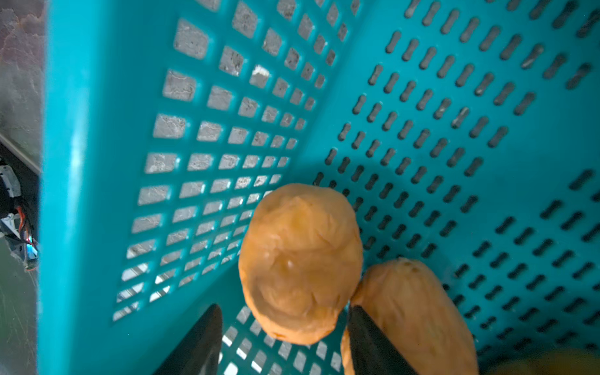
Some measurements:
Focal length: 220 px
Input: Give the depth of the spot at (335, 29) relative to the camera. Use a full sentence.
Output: In this image, the depth of the spot at (335, 29) is roughly 9.2 cm.
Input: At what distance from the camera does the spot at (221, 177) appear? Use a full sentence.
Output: Seen from the camera, the spot at (221, 177) lies at a depth of 8.5 cm.
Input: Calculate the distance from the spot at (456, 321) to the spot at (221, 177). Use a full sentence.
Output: The actual distance between the spot at (456, 321) and the spot at (221, 177) is close to 11.8 cm.
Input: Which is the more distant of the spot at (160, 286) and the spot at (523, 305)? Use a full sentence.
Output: Checking the spot at (160, 286) against the spot at (523, 305), the farther from the camera turns out to be the spot at (523, 305).
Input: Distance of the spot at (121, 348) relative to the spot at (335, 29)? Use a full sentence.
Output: The straight-line distance between the spot at (335, 29) and the spot at (121, 348) is 15.2 cm.
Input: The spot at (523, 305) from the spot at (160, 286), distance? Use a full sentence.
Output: Measured point to point, the spot at (523, 305) and the spot at (160, 286) are 17.4 cm apart.
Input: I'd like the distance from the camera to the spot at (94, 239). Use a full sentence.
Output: Relative to the camera, the spot at (94, 239) sits at a depth of 5.3 cm.
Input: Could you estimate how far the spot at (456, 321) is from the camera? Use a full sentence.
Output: From the viewpoint of this photo, the spot at (456, 321) is 10.1 cm away.
